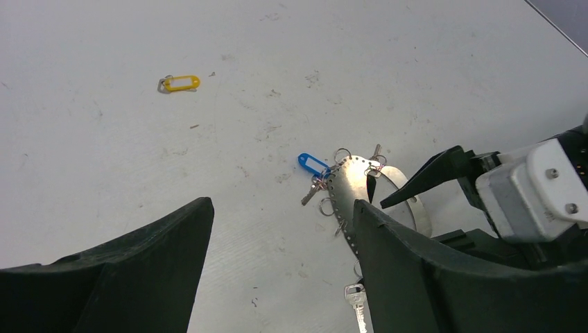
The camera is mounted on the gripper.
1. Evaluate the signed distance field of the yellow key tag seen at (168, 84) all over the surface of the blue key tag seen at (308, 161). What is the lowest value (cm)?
~18.2 cm
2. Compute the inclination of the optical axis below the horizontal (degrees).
~65 deg
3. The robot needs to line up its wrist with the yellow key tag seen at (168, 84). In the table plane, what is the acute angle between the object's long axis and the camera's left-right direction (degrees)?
~8 deg
